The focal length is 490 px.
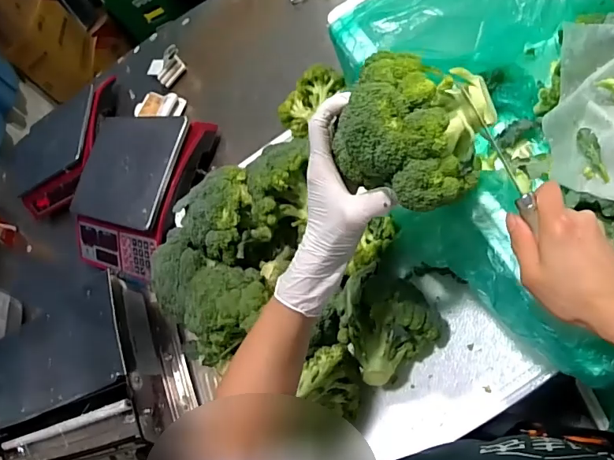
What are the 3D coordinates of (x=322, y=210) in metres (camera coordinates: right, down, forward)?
(0.013, -0.016, 0.406)

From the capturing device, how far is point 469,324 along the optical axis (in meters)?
0.60

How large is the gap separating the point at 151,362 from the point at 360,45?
565 mm

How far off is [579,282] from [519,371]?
1.008 ft

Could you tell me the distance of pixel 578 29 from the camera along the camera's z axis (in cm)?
49.9

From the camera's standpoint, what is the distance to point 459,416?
56.7cm

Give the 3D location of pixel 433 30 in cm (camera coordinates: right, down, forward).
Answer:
(15.2, -25.1, 55.8)

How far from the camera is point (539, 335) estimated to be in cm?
37.9

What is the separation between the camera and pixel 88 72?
1939mm

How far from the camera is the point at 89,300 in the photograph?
0.74 metres

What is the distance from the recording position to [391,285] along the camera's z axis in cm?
55.3

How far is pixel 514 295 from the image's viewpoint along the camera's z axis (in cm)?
39.4

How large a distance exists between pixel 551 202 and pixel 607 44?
0.33m

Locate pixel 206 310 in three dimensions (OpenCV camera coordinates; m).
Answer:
(-0.125, 0.099, 0.578)

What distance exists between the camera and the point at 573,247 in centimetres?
29.2
